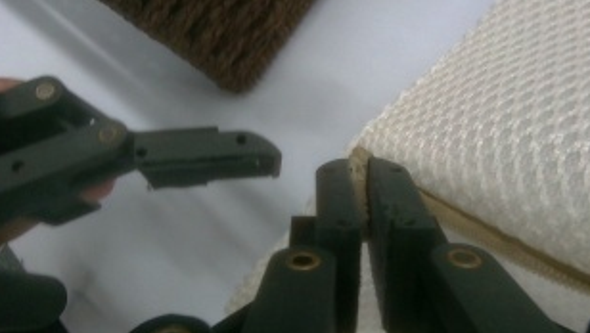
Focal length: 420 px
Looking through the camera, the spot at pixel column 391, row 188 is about 8.2 centimeters away.
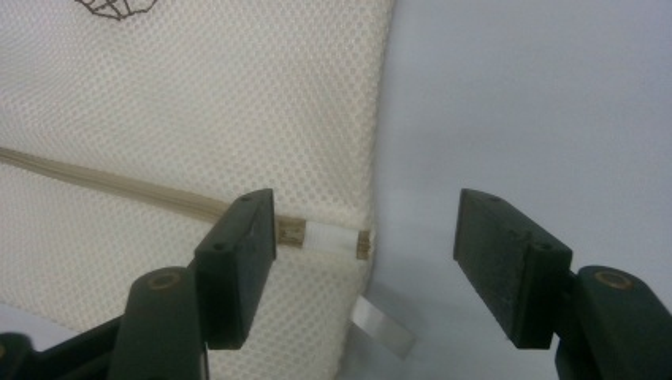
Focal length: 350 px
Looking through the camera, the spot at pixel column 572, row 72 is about 14.6 centimeters away.
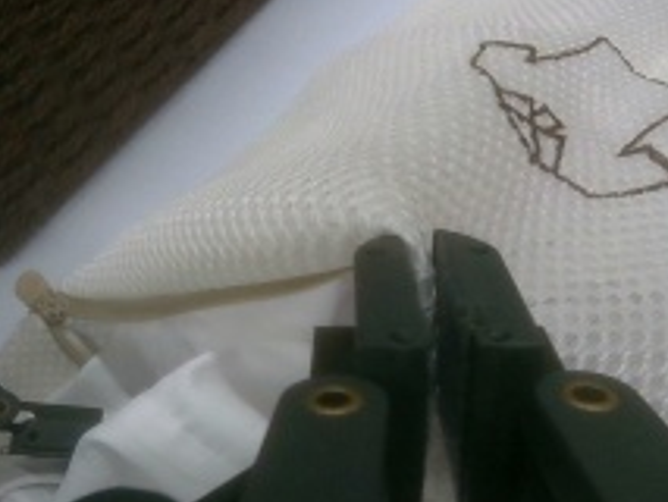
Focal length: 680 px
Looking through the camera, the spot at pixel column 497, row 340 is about 7.8 centimeters away.
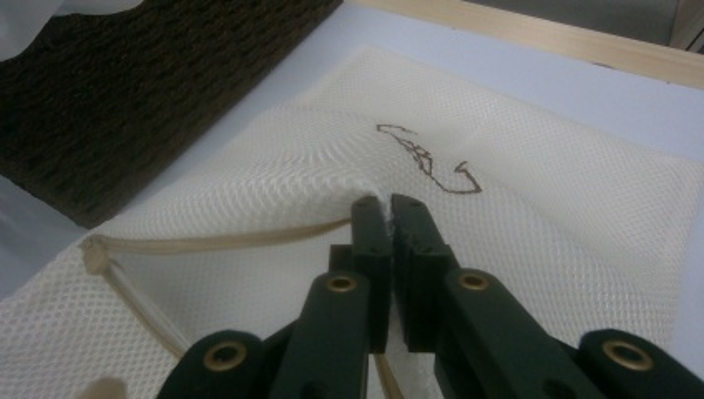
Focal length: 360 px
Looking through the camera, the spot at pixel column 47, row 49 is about 19.2 centimeters away.
